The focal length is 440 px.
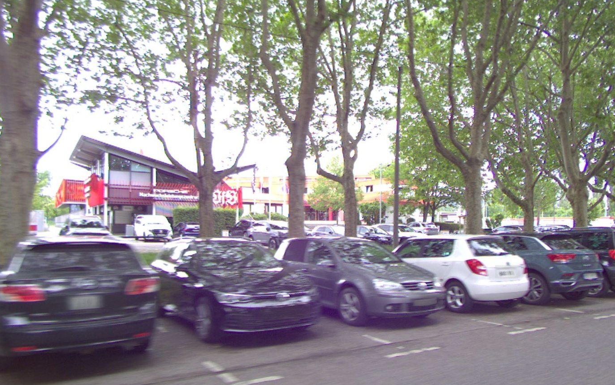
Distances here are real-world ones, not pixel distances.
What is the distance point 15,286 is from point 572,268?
9.91 metres

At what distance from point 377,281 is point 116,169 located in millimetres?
35298

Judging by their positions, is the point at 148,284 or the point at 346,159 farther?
the point at 346,159

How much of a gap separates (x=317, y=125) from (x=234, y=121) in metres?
5.24

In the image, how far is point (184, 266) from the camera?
678cm

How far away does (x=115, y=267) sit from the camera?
476cm

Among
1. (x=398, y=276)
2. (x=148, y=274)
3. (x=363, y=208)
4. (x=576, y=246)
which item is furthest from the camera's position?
(x=363, y=208)

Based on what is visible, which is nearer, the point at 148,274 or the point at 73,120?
the point at 148,274

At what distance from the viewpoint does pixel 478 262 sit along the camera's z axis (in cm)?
854

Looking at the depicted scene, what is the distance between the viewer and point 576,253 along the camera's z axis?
9.62 meters

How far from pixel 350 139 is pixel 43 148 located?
1430 cm

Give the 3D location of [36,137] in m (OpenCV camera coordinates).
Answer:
(-9.21, -1.79, 14.77)

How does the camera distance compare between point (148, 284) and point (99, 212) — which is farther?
point (99, 212)

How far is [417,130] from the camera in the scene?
3561 centimetres

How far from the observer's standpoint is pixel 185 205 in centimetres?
3731

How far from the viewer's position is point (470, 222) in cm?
1559

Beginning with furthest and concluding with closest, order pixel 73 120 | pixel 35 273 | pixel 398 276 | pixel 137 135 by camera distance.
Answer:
pixel 137 135
pixel 73 120
pixel 398 276
pixel 35 273

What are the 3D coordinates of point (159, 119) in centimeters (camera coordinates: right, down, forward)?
(-784, -368, 2325)

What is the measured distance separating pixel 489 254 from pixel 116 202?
37.3 meters

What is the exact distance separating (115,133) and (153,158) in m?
18.0

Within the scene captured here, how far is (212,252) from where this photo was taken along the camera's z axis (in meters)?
9.10

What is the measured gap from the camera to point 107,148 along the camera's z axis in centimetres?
3704

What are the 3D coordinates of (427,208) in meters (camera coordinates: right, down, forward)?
(16.22, 2.18, 60.88)
